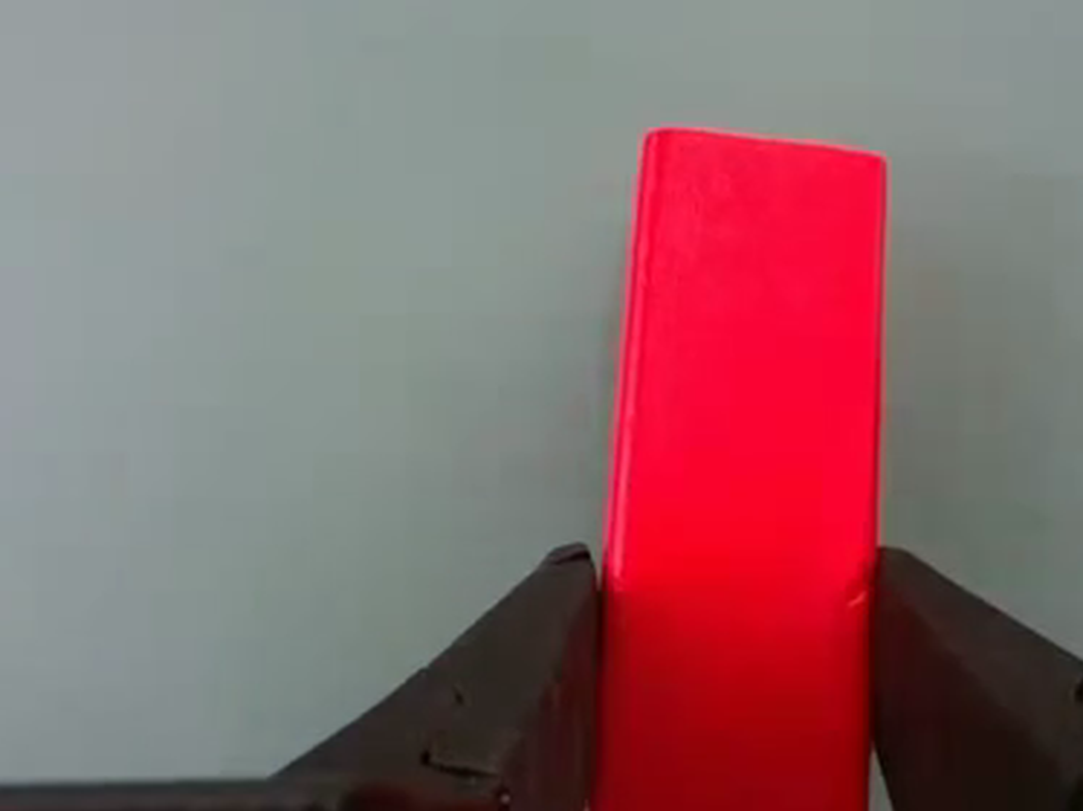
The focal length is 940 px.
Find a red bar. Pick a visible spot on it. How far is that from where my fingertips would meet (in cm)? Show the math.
Where the fingertips would meet: pixel (732, 590), depth: about 11.0 cm
Red bar: pixel (731, 797), depth: about 9.3 cm
Forward = object depth - fingertip depth = 9.3 - 11.0 = -1.7 cm
Right of the fingertips: about -0.2 cm
Down from the fingertips: about 1.8 cm
Straight-line distance = sqrt(forward^2 + right^2 + down^2) = sqrt((-1.7)^2 + (-0.2)^2 + 1.8^2) = 2.5 cm
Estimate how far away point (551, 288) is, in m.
0.13
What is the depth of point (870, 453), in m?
0.10
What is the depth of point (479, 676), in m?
0.07
